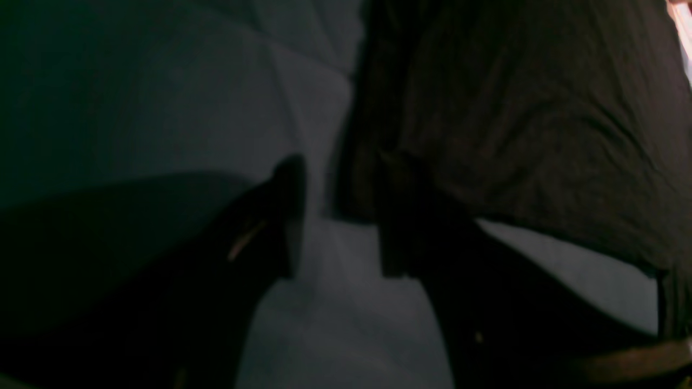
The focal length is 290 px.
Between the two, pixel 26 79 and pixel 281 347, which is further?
pixel 281 347

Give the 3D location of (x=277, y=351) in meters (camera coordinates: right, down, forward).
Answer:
(-0.031, 0.065, 0.123)

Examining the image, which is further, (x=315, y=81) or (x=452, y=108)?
(x=452, y=108)

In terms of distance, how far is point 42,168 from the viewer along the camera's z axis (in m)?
0.088

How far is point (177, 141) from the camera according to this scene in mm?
108

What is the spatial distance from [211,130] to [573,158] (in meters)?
0.287

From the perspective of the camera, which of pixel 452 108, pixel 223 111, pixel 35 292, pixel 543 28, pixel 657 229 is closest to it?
pixel 35 292

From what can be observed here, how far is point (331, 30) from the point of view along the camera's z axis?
0.469ft

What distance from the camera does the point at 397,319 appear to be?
0.157m

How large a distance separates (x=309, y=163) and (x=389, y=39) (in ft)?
0.278

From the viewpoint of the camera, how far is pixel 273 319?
0.123m

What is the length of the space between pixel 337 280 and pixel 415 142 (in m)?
0.086

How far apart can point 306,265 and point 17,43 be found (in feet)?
0.398

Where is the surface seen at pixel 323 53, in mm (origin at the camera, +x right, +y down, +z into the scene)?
(-14, -69, 140)

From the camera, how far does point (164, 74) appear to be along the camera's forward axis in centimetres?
10.7

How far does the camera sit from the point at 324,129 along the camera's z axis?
0.455 feet

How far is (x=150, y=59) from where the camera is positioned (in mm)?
104

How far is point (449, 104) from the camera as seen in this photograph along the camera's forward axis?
18.0 centimetres

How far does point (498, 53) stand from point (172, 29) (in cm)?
20.2

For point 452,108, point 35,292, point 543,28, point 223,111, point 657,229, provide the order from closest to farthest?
1. point 35,292
2. point 223,111
3. point 452,108
4. point 543,28
5. point 657,229

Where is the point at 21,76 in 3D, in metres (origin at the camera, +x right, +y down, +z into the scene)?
(-0.100, -0.037, 0.086)

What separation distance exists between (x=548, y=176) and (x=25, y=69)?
296 millimetres

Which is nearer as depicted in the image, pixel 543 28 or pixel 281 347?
pixel 281 347
